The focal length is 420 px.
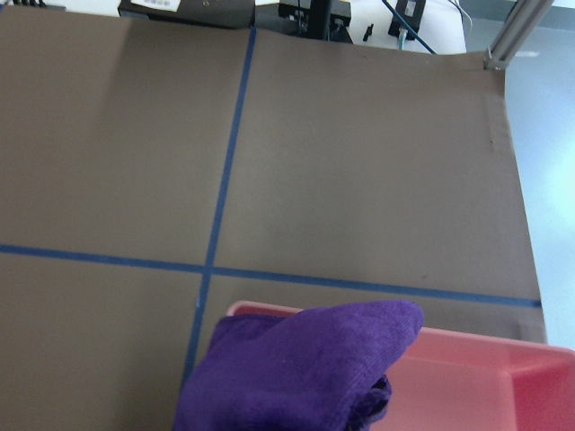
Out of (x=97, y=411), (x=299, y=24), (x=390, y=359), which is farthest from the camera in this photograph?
(x=299, y=24)

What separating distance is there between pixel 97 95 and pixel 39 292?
0.282 metres

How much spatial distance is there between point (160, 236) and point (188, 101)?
0.687 feet

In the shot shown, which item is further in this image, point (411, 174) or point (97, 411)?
point (411, 174)

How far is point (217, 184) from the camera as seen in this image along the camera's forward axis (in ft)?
1.765

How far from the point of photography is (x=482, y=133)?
1.997 ft

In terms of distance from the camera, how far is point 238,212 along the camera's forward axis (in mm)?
523

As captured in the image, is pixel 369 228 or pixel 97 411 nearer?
pixel 97 411

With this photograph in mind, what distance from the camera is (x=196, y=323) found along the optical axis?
46.1 centimetres

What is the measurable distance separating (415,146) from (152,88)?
0.385 metres

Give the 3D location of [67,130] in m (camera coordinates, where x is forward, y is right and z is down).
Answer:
(0.555, -0.295, -0.112)

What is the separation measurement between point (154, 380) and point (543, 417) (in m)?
0.391

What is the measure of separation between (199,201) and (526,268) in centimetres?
41.9

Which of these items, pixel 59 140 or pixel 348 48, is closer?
pixel 59 140

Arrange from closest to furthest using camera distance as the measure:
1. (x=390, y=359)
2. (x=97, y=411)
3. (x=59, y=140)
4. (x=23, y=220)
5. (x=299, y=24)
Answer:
(x=390, y=359) < (x=97, y=411) < (x=23, y=220) < (x=59, y=140) < (x=299, y=24)

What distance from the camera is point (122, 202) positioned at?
517 mm

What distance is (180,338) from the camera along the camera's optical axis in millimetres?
453

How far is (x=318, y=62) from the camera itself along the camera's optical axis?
2.117 feet

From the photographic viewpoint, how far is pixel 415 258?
20.28 inches

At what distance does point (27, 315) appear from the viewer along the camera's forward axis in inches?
17.72

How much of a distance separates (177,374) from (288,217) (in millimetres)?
221

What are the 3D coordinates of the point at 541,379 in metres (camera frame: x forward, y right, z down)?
(0.415, 0.253, 0.166)

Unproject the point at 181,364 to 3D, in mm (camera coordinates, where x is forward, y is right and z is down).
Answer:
(441, -114, 159)
